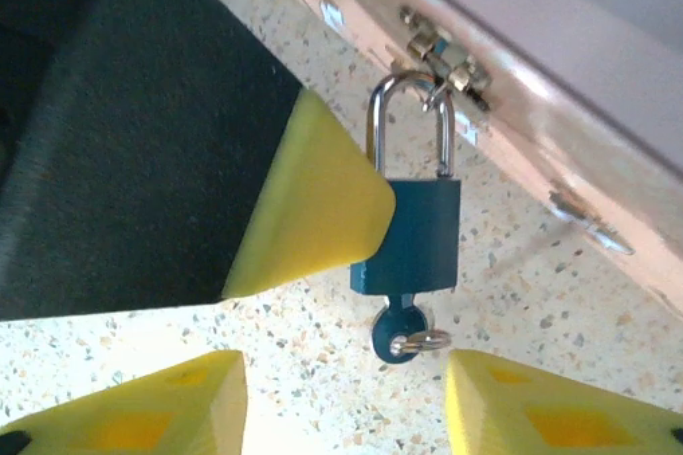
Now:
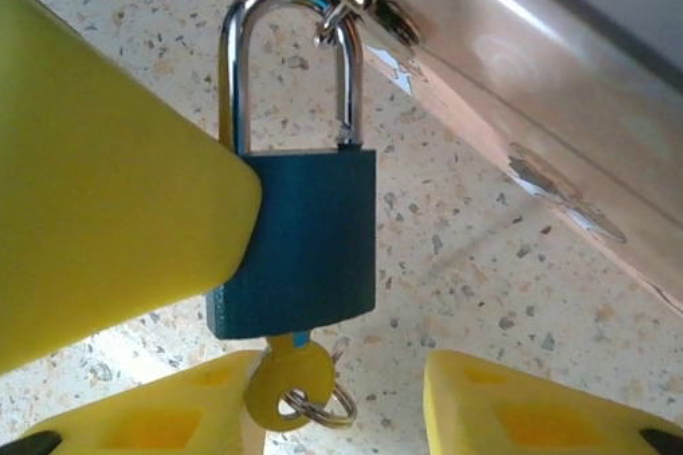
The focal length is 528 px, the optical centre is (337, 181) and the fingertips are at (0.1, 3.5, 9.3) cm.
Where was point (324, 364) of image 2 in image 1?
[420, 321]
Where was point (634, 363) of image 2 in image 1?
[647, 359]
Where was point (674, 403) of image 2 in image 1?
[680, 393]
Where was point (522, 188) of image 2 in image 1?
[559, 218]
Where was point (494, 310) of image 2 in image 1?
[536, 313]
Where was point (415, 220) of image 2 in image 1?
[475, 241]
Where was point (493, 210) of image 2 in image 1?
[536, 235]
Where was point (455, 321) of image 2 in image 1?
[505, 320]
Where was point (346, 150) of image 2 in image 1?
[442, 179]
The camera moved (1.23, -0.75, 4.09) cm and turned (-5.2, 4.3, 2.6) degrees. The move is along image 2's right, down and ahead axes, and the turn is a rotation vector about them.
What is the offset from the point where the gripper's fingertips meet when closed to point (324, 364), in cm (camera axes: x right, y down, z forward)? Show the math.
Match in image 1: (420, 321)
Lens distortion: small
Corrected for the turn = (420, 321) rotated by (5.2, -4.3, -2.6) degrees = (384, 267)
Parallax in y = 267 − 364 = -97 px
Pixels from centre = 267 − 181 = 86 px
Depth = (focal length × move down − pixels from centre × move ahead) ÷ parallax = (528 × (-0.75) − 86 × 4.09) ÷ (-97) = (-396 − 351.74) ÷ (-97) = -747.74 ÷ (-97) = 7.7 cm
Right of the camera = (x − centre x) × depth ÷ focal length = (324 − 337) × 7.7 ÷ 528 = -0.2 cm
Down from the camera = (y − centre y) × depth ÷ focal length = (364 − 181) × 7.7 ÷ 528 = 2.7 cm
From the fingertips = (right, down, depth) − fingertips = (-0.2, 2.7, 7.7) − (0.1, 3.5, 9.3) = (-0.3, -0.8, -1.6) cm
If I closed now, would that point be between the fingertips? maybe
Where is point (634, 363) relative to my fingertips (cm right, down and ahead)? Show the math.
Match in image 1: (647, 359)
Lens distortion: small
Corrected for the turn = (647, 359) rotated by (5.2, -4.3, -2.6) degrees = (595, 289)
Parallax in y = 289 − 363 = -74 px
Pixels from centre = 289 − 181 = 108 px
Depth = (focal length × move down − pixels from centre × move ahead) ÷ parallax = (528 × (-0.75) − 108 × 4.09) ÷ (-74) = (-396 − 441.72) ÷ (-74) = -837.72 ÷ (-74) = 11.3 cm
Right of the camera = (x − centre x) × depth ÷ focal length = (634 − 337) × 11.3 ÷ 528 = 6.4 cm
Down from the camera = (y − centre y) × depth ÷ focal length = (363 − 181) × 11.3 ÷ 528 = 3.9 cm
From the fingertips = (right, down, depth) − fingertips = (6.4, 3.9, 11.3) − (0.1, 3.5, 9.3) = (6.3, 0.4, 2.0) cm
If I closed now, would that point be between the fingertips? no
